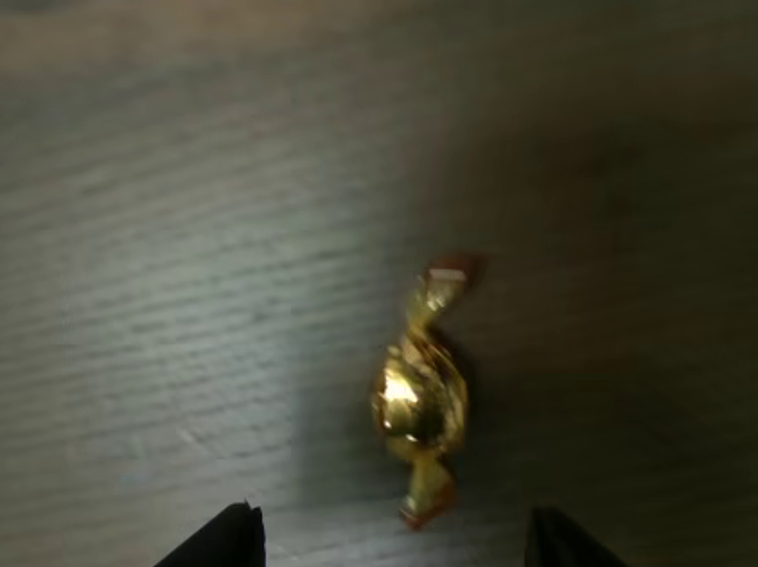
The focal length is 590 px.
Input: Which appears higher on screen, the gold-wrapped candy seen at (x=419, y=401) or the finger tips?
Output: the gold-wrapped candy seen at (x=419, y=401)
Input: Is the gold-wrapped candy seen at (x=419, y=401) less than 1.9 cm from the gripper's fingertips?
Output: no
